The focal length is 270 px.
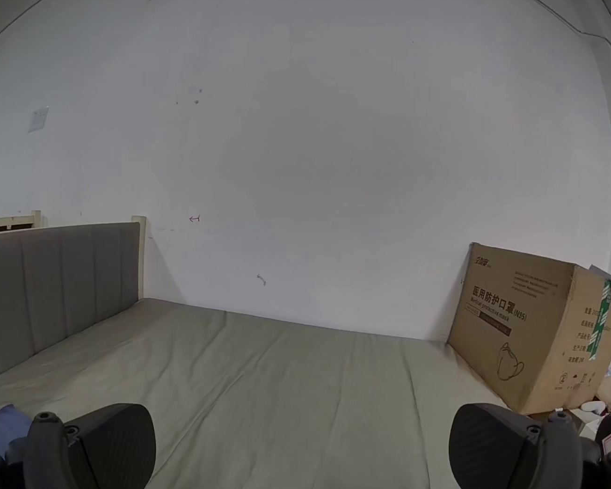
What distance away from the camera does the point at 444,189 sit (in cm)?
108.2

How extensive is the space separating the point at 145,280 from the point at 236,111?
87.9 cm

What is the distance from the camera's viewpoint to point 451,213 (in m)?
1.090

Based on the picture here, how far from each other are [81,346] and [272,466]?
0.669 m

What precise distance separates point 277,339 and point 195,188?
725 mm

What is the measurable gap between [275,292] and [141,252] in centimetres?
65.5

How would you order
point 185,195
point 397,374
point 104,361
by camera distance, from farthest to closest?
point 185,195
point 397,374
point 104,361

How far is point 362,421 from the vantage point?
513 millimetres

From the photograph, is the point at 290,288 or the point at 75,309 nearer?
the point at 75,309

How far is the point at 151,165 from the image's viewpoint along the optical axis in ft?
3.533

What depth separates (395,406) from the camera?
0.584 meters

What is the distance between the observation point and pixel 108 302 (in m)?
0.829

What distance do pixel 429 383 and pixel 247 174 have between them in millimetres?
1039

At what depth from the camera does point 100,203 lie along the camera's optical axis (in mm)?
1087

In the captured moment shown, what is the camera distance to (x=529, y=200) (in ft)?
3.538

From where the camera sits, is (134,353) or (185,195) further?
(185,195)

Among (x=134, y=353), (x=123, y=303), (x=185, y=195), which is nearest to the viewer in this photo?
(x=134, y=353)

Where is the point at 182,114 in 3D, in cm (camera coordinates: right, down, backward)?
(-55.1, -61.1, -105.8)

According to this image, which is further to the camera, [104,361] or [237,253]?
[237,253]

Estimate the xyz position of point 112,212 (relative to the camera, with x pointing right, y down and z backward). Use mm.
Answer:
(-948, -192, -1091)

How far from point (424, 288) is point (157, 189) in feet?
4.237

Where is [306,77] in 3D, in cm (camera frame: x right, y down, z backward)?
(0.5, -74.2, -104.5)

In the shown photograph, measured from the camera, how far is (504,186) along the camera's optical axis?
1075 millimetres
